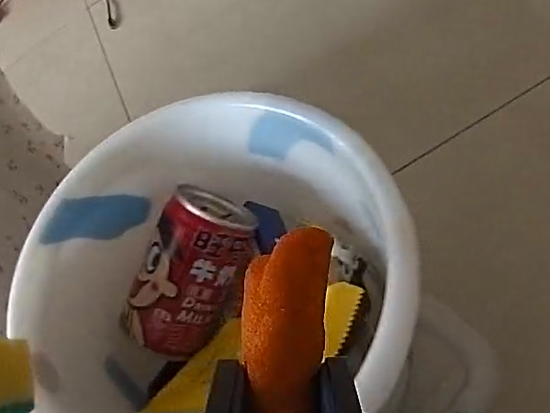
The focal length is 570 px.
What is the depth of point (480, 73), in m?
0.589
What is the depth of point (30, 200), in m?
0.384
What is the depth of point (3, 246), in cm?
30.2
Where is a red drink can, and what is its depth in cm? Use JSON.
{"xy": [193, 271], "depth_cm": 28.7}
